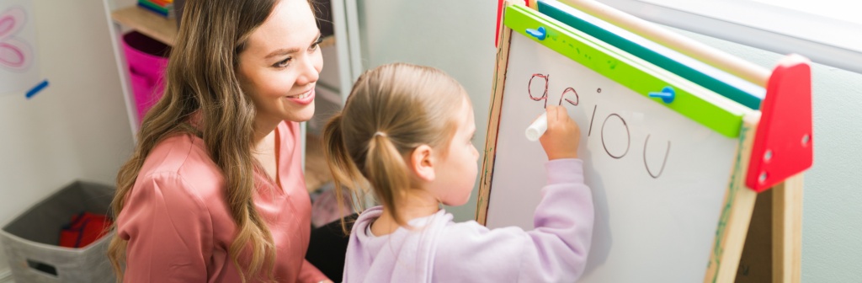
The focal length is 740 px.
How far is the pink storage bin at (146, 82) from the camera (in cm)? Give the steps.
Edge pixels: (124, 33), (142, 119)
Real size ≈ 22.7 cm
Size in pixels = sqrt((142 - 124)^2 + (119 - 33)^2) = 88 px
Depth = focal length * real size / size in pixels = 740 * 22.7 / 88 = 190.9 cm
